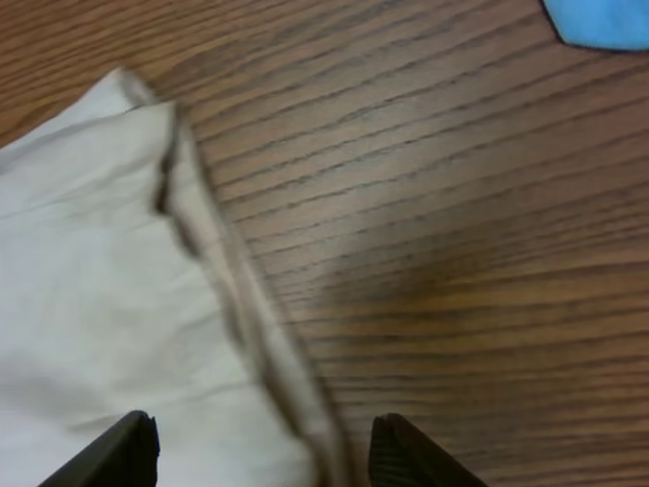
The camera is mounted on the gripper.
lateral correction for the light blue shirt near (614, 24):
right
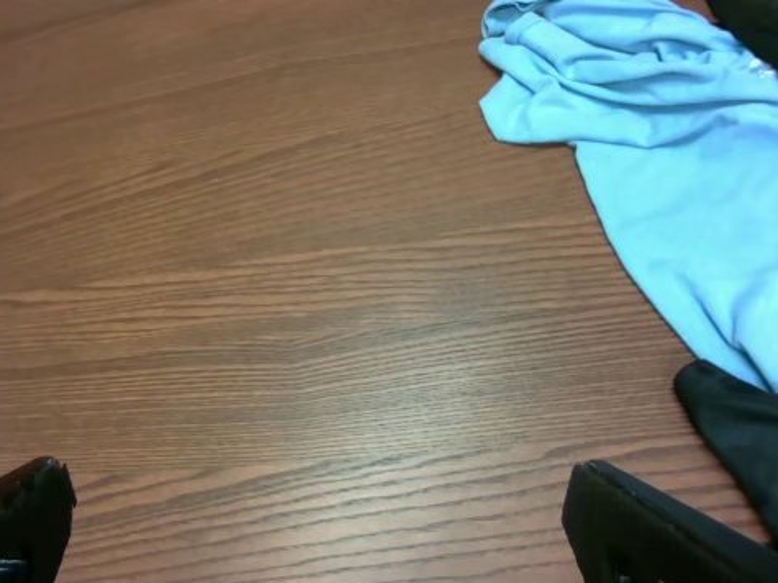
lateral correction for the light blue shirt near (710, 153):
right
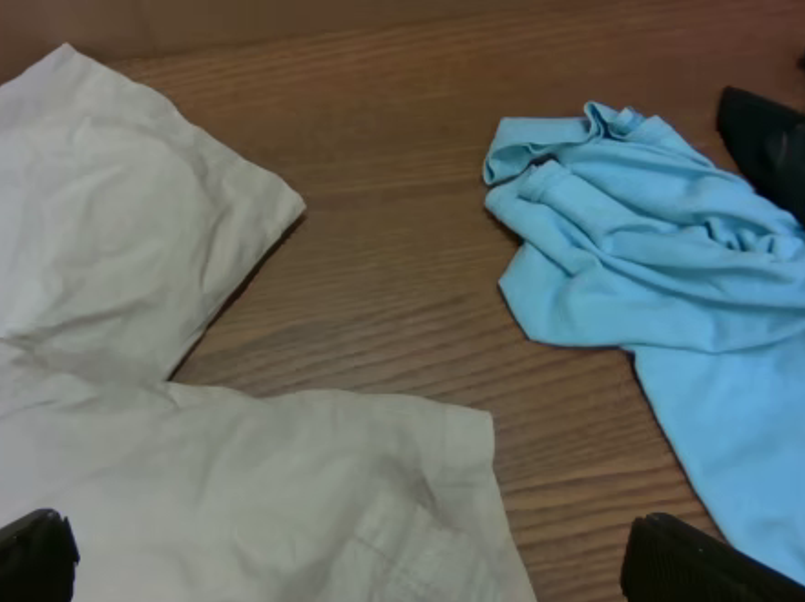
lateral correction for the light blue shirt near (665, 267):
right
